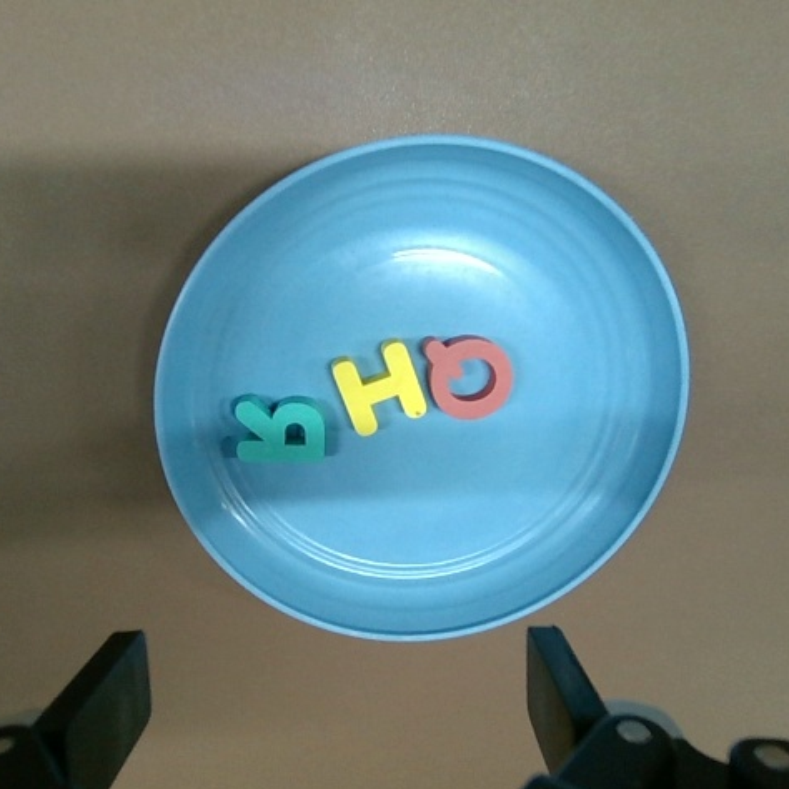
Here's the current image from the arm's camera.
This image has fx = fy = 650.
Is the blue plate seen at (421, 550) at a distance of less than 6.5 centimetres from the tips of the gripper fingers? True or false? False
